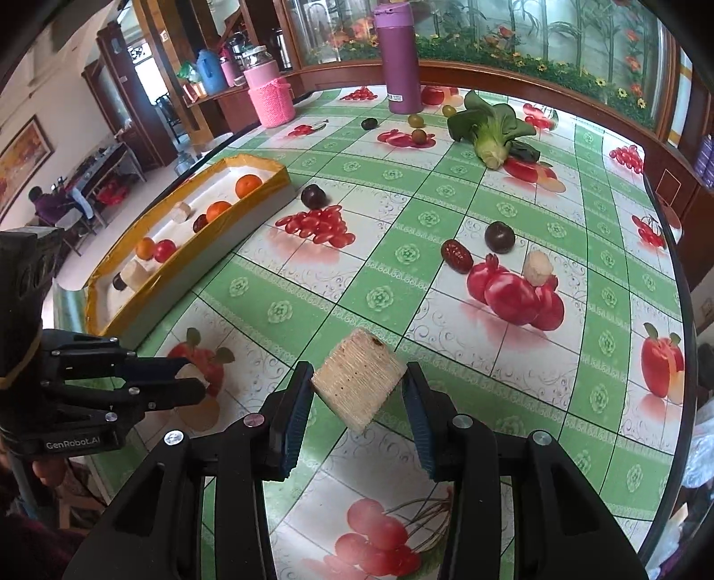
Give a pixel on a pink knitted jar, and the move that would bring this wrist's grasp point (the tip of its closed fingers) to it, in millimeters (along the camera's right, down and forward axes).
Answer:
(270, 101), offset (-166, -423, 290)

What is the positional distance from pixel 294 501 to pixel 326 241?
0.22 m

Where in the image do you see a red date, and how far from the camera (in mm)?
[456, 261], 201 mm

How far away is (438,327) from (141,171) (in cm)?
431.6

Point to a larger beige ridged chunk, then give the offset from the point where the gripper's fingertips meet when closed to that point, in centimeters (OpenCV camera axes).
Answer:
(359, 385), offset (0.1, -0.4, -3.1)

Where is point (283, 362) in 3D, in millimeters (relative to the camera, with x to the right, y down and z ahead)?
(-52, 47, 194)

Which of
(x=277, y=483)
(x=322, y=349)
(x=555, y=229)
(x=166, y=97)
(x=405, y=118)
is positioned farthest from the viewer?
(x=166, y=97)

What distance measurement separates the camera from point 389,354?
10.5cm

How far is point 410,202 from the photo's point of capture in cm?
26.4

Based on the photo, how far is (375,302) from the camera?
0.685 ft

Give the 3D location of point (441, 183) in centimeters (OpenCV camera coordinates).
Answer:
(9.6, -12.7, 27.6)

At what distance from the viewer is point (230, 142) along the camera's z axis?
0.48 metres

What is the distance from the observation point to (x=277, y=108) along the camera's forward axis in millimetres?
438

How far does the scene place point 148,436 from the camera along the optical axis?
0.17 metres

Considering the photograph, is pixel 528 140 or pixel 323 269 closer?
pixel 323 269

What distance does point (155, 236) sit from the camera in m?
0.33

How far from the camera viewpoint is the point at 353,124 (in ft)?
1.34

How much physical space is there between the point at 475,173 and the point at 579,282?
17.4cm

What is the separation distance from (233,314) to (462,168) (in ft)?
0.98

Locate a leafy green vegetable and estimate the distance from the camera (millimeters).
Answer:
[491, 130], 264 millimeters

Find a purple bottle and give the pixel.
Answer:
[400, 58]
